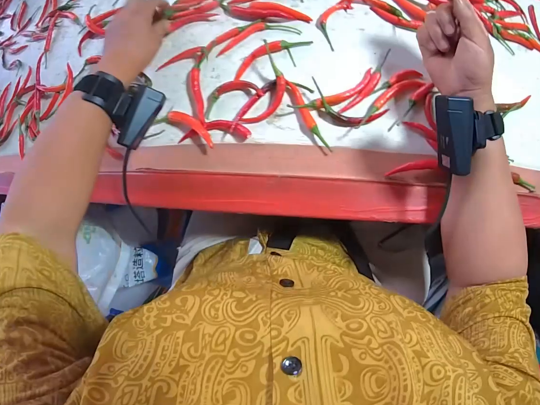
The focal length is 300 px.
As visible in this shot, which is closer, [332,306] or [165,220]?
[332,306]

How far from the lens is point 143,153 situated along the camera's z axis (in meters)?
0.362

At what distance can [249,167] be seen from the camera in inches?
13.18

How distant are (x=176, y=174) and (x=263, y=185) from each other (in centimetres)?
10.2

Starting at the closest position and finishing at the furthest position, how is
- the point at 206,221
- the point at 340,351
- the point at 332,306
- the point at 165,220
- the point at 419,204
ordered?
the point at 340,351, the point at 332,306, the point at 419,204, the point at 206,221, the point at 165,220

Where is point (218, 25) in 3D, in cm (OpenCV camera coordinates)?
(-6.5, -23.4, 33.6)

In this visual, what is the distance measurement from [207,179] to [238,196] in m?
0.040

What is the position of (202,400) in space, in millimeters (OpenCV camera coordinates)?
(-38, 115, 141)

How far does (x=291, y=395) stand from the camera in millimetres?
147

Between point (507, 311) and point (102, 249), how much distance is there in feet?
1.881

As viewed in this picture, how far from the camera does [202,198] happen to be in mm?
329

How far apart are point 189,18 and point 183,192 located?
0.785ft

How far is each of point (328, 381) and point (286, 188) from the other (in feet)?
0.689

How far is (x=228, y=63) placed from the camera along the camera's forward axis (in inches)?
13.26

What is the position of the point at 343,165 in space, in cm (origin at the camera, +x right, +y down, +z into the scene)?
(8.2, -4.1, 32.1)

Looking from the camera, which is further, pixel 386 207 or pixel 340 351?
pixel 386 207

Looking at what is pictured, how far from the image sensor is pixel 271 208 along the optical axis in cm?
32.6

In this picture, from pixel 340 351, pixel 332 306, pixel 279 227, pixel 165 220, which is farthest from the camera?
pixel 165 220

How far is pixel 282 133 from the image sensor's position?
332 mm

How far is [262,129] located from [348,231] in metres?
0.201

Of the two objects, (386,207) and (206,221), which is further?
(206,221)

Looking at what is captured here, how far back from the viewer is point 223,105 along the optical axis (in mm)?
340

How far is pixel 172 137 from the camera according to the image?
34.9cm
